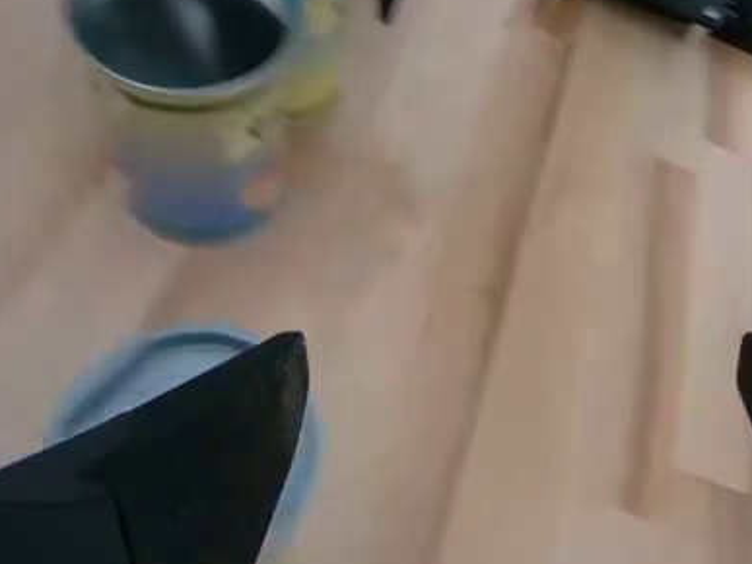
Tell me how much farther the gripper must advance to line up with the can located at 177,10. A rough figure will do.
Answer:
About 12 centimeters
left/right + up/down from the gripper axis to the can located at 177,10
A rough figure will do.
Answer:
11 centimeters left, then 6 centimeters up
